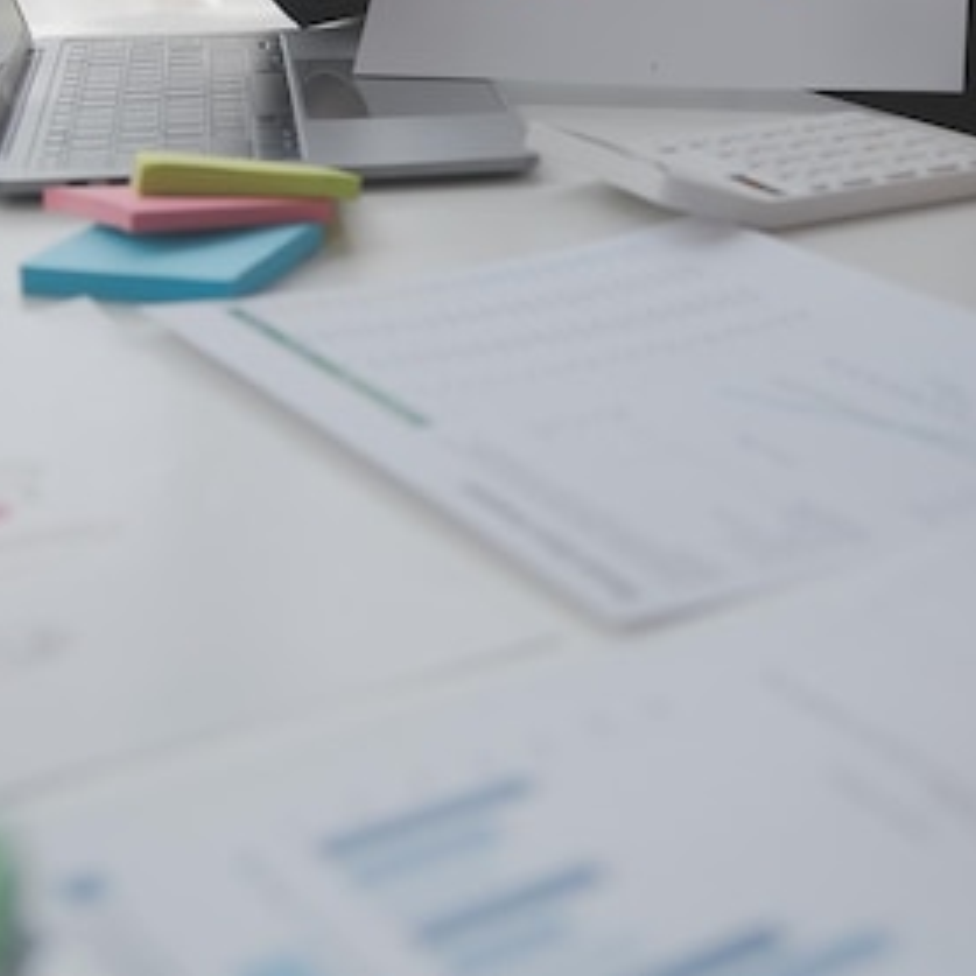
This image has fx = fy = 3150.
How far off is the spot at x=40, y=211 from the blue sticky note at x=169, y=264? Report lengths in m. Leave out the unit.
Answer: 0.125
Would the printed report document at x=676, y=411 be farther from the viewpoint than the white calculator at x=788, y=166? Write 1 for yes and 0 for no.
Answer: 0
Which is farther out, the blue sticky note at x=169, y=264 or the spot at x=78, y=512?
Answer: blue sticky note at x=169, y=264
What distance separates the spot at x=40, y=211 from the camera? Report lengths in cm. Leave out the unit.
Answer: 118.5
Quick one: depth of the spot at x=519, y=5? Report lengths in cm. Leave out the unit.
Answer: 138.3
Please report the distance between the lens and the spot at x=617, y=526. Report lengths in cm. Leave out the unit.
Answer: 88.6
